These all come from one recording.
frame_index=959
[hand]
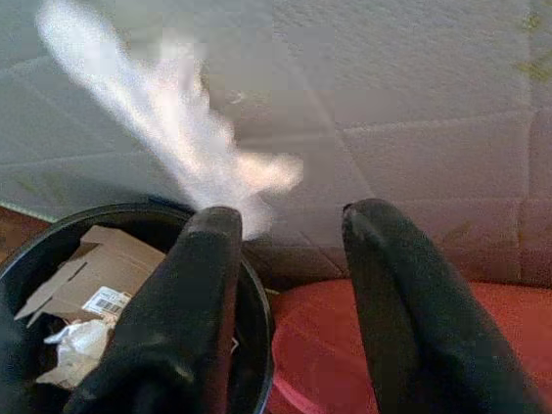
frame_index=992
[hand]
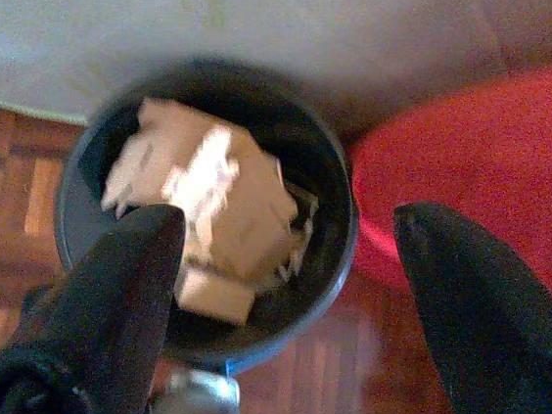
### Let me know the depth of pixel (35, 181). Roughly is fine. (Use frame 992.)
Around 704 millimeters

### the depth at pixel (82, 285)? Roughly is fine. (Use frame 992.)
Around 64 millimeters

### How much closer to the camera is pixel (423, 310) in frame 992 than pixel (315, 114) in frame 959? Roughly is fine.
148 millimeters

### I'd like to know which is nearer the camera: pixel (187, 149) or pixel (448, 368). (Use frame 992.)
Pixel (448, 368)

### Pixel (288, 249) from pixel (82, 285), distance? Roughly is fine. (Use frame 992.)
Around 430 millimeters

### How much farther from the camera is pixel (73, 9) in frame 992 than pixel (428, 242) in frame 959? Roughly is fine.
260 millimeters

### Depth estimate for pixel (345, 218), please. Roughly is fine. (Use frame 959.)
Around 100 millimeters

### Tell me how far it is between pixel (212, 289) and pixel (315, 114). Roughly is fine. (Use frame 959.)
Around 189 millimeters

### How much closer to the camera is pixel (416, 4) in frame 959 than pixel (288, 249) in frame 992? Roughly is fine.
329 millimeters

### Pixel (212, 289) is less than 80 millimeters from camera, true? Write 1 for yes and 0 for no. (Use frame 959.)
1

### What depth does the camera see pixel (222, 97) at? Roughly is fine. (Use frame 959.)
Around 235 millimeters

